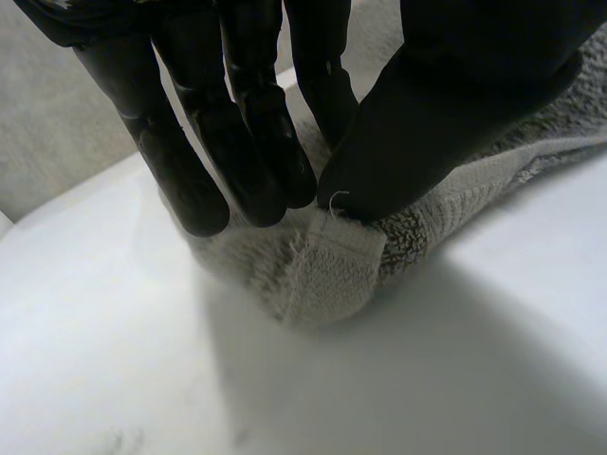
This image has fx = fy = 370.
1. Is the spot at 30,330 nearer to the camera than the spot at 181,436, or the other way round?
The spot at 181,436.
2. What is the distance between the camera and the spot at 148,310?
179 mm.
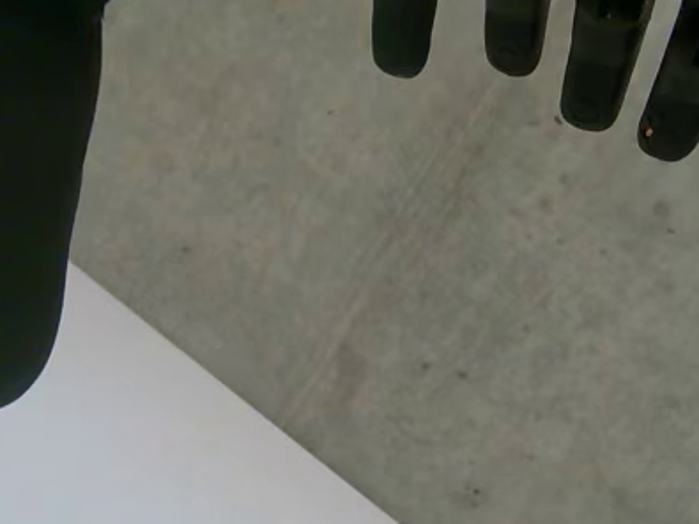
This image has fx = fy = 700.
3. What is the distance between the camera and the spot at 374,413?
730 mm.
